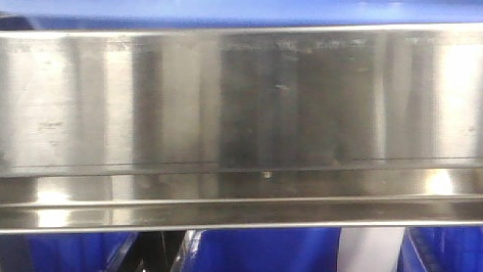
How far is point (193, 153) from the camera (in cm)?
24.1
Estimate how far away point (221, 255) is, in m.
0.865
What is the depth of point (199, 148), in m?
0.241
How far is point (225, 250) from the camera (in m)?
0.859
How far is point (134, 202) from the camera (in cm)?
27.9
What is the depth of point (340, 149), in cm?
24.2
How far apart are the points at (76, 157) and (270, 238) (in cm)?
63.8
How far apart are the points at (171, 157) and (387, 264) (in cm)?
63.5
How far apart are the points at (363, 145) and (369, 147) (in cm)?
0.3
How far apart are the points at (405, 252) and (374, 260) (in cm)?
6.0
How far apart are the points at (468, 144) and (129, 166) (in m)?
0.163
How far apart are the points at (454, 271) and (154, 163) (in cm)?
87.8
